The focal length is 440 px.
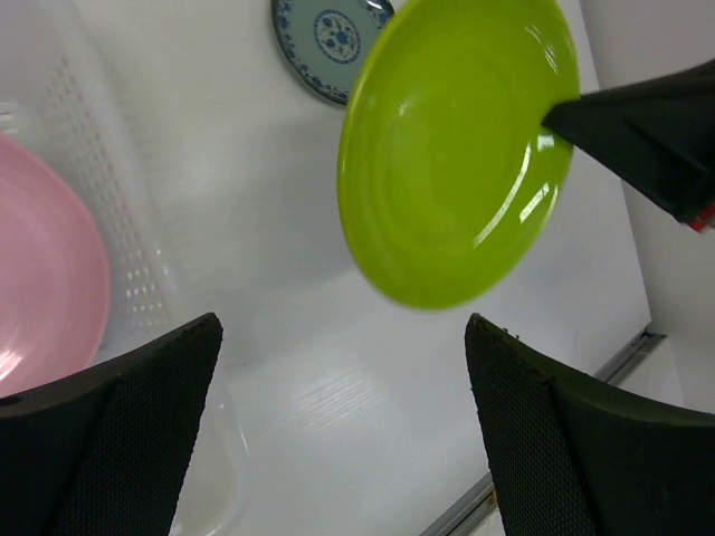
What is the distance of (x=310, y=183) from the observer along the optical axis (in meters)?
0.42

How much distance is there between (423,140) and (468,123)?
2.9 centimetres

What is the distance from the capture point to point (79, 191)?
0.28 m

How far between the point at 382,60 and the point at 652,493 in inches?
6.22

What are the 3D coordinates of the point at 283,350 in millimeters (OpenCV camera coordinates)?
(-67, 70, 397)

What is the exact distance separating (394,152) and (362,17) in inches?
13.06

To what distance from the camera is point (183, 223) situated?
35.5 centimetres

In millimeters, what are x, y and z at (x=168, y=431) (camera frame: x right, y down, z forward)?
(-48, 40, 110)

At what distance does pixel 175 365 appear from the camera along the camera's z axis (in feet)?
0.37

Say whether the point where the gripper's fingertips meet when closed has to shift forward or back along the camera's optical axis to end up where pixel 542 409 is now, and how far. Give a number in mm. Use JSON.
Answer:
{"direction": "back", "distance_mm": 64}

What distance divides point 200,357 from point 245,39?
13.85 inches

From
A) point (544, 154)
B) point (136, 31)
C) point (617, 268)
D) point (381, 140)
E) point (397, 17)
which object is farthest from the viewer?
point (617, 268)

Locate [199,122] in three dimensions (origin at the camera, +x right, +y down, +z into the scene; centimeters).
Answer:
(-13.2, -12.5, 36.4)

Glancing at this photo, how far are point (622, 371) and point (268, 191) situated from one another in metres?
0.65

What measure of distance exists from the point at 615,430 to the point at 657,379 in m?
0.86

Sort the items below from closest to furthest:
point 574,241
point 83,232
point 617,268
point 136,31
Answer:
1. point 83,232
2. point 136,31
3. point 574,241
4. point 617,268

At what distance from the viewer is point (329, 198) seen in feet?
1.41

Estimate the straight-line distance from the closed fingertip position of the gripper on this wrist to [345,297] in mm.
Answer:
284

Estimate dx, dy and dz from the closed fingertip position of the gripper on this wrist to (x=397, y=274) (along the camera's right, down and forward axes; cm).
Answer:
(2.5, -1.6, 5.6)

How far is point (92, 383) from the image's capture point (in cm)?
8.7

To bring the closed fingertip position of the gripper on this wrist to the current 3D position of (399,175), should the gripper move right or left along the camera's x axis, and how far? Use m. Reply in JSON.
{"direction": "right", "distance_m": 0.025}

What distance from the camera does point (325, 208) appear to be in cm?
42.6

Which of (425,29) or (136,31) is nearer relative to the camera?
(425,29)

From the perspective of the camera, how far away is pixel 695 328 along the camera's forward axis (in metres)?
0.74

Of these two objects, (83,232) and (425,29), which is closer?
(425,29)

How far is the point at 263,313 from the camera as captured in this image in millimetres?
388
